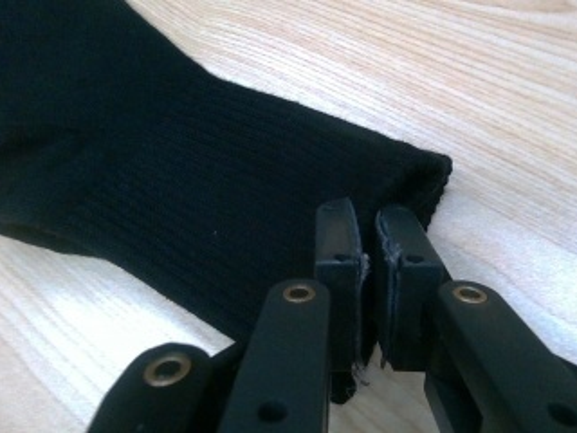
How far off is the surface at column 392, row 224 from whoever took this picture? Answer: 8.6 centimetres.
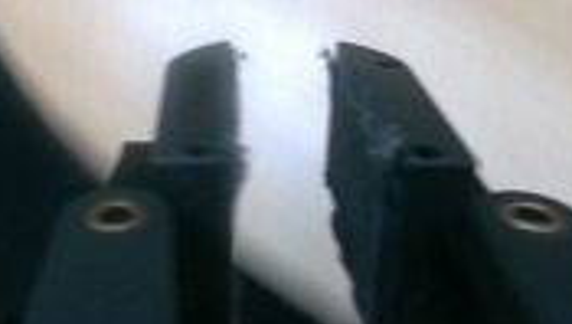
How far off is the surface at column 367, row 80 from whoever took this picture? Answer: 9.4 centimetres.
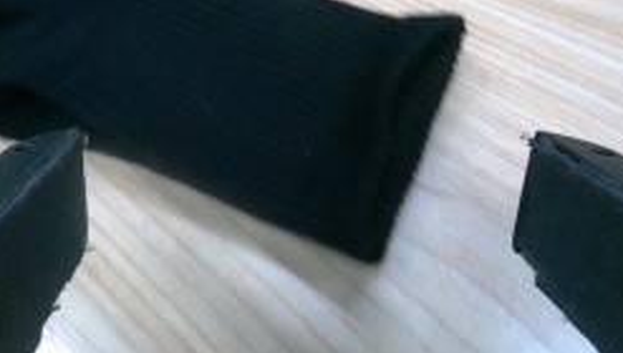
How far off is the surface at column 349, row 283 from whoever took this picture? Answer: 14.1 centimetres.
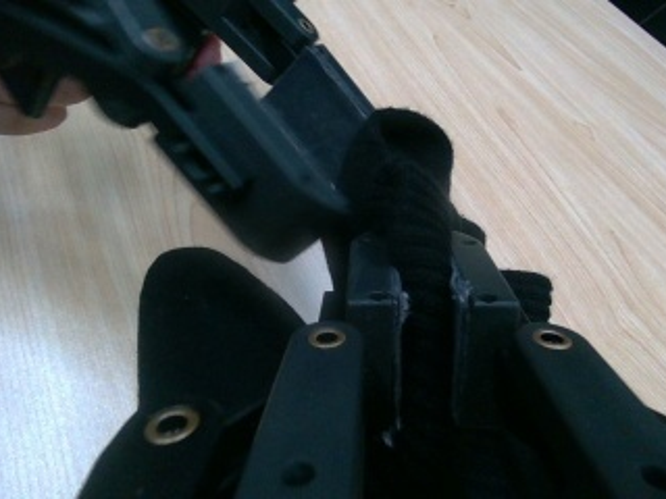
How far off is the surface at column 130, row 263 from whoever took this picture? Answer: 21.5 centimetres.
